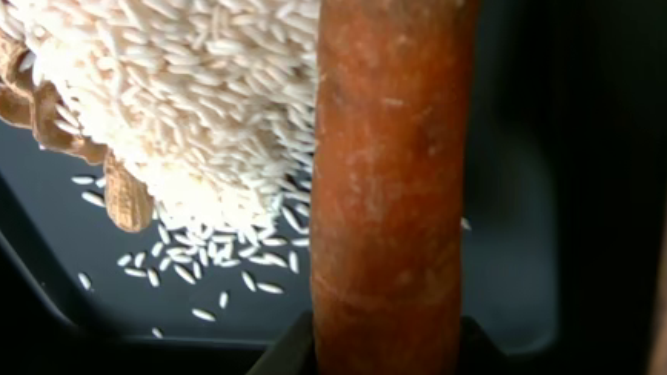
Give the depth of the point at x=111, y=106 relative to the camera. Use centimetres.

Estimated at 11.3 cm.

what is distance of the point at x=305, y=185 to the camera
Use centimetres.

About 12.5 cm from the camera.

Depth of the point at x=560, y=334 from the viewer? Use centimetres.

13.3 cm, roughly.

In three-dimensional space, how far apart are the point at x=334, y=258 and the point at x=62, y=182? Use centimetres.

I get 10.5 cm.

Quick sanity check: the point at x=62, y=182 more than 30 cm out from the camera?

No.

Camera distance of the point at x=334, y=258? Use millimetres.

Close to 73 mm.

